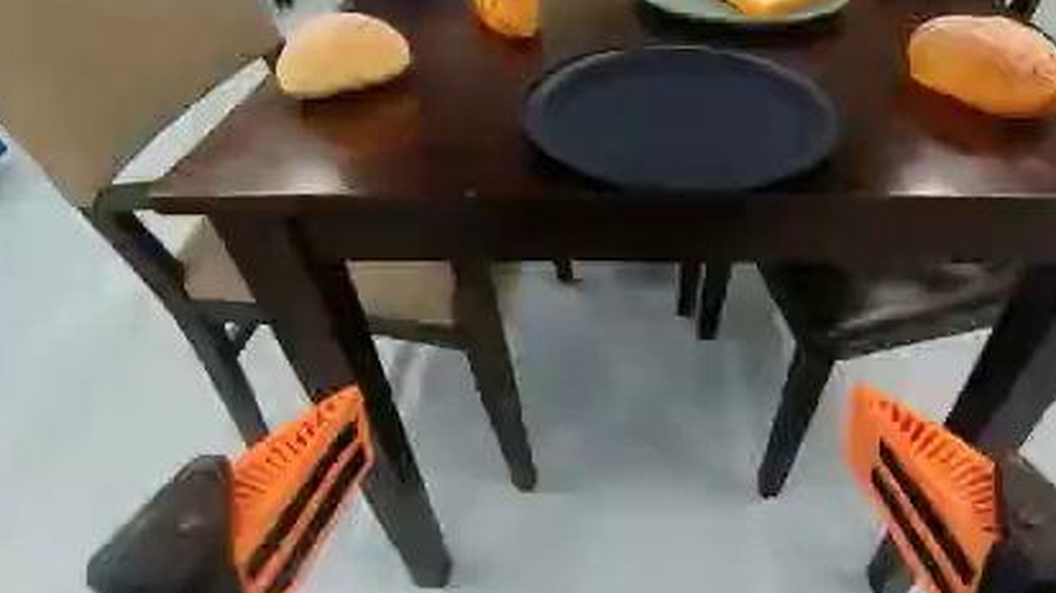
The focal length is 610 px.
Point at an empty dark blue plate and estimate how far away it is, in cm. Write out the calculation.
Location: (683, 121)
Edges: (522, 118), (839, 118)
Size in pixels = 839 - 522 = 317 px
True size ≈ 24.5 cm
Distance from the camera = focal length · true size / size in pixels = 610 · 24.5 / 317 = 47.1 cm
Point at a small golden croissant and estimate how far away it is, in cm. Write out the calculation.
Location: (502, 3)
Edges: (471, 6), (540, 6)
Size in pixels = 540 - 471 = 69 px
True size ≈ 7.5 cm
Distance from the camera = focal length · true size / size in pixels = 610 · 7.5 / 69 = 66.3 cm
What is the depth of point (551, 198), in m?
0.420
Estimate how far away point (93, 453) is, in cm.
107.2
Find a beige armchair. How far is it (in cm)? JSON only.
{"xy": [100, 29], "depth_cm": 71.2}
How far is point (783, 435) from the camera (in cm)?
89.3
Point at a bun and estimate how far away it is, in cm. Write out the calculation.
Location: (346, 57)
Edges: (274, 66), (404, 39)
Size in pixels = √((404 - 274)² + (66 - 39)²) = 133 px
True size ≈ 11.1 cm
Distance from the camera = focal length · true size / size in pixels = 610 · 11.1 / 133 = 50.9 cm
